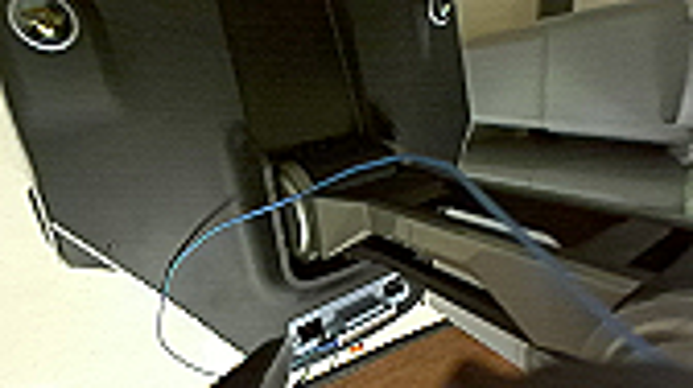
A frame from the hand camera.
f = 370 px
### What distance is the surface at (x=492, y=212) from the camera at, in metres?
roughly 0.238 m

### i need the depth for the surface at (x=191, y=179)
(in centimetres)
roughly 43.9 cm

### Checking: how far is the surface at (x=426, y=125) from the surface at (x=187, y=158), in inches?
roughly 15.1 in

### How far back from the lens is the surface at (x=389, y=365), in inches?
roughly 45.8 in

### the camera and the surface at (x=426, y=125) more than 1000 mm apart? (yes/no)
no

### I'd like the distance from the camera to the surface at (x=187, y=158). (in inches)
roughly 17.2 in

